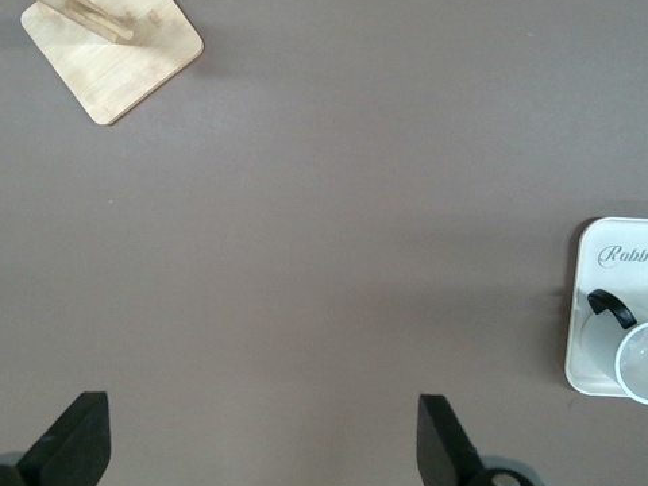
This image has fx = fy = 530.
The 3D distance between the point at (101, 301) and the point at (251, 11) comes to three hundred ninety-nine millimetres.
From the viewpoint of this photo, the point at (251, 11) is five hundred ninety-seven millimetres away.
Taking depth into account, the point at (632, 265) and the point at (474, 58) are three hundred fourteen millimetres apart.
